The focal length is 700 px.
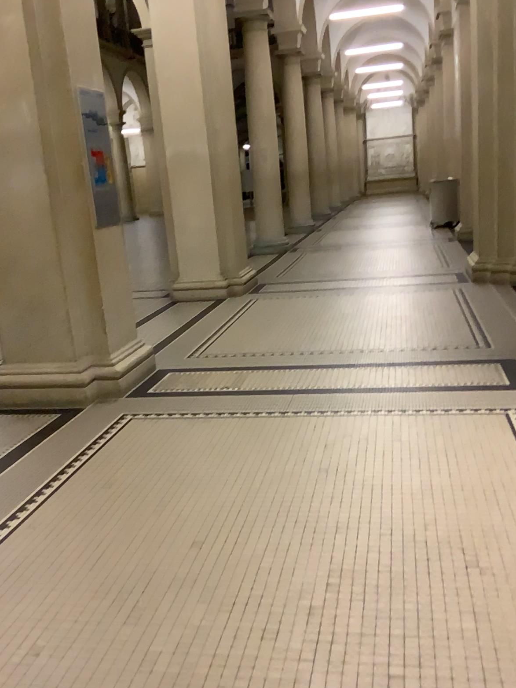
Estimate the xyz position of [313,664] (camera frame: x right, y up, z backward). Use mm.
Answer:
(163, -938, -2062)

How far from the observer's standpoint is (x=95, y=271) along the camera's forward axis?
15.8ft

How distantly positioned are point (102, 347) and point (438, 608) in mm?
3274

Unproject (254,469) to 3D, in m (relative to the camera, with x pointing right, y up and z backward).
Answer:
(-0.02, -0.62, -3.48)

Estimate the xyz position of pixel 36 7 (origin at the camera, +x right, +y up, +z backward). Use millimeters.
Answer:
(-1379, 2091, -4332)

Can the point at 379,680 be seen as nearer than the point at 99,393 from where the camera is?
Yes

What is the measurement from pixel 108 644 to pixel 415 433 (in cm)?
205

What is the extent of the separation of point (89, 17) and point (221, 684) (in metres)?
4.15

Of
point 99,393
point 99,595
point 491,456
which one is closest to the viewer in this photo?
point 99,595

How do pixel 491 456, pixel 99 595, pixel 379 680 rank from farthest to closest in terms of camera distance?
1. pixel 491 456
2. pixel 99 595
3. pixel 379 680

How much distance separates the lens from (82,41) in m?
4.52

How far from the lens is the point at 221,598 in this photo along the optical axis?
242 centimetres

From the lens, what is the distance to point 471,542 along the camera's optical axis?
2621 mm

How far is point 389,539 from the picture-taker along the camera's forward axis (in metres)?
2.70

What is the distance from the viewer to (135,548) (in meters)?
2.79

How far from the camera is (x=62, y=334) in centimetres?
487

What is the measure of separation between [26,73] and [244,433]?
264 centimetres

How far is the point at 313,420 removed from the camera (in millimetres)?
4114

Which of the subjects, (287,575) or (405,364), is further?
(405,364)

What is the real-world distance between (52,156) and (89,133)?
11.6 inches

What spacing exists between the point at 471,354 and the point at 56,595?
336 cm

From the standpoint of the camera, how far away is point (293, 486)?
324cm

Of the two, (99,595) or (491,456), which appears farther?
(491,456)
